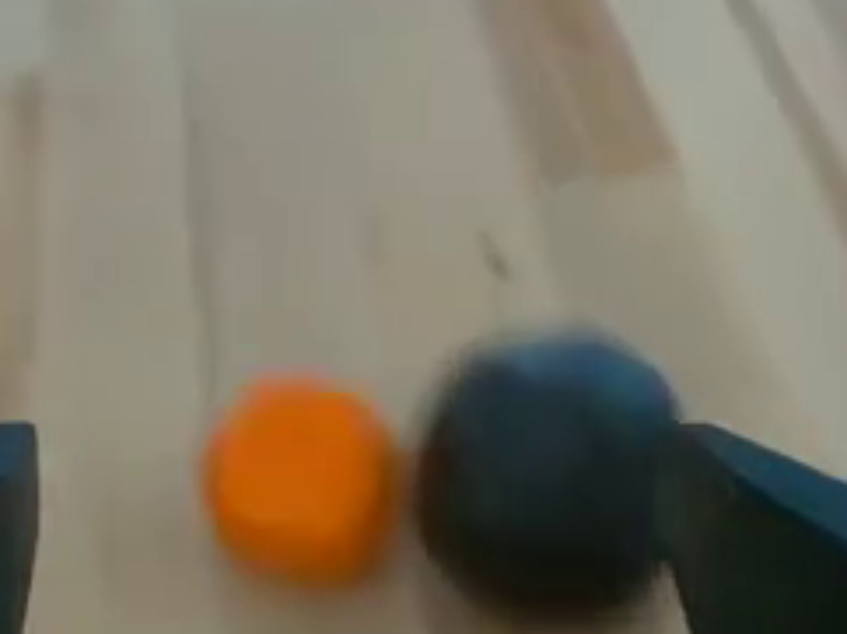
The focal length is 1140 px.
(1) Not the length, the width: how wide is the small orange fruit at (302, 481)? In mm, please. Just the number.
Solution: 40
(2) Let me know the depth of the near-black fruit at (547, 471). In mm, please. Just the number.
Solution: 206
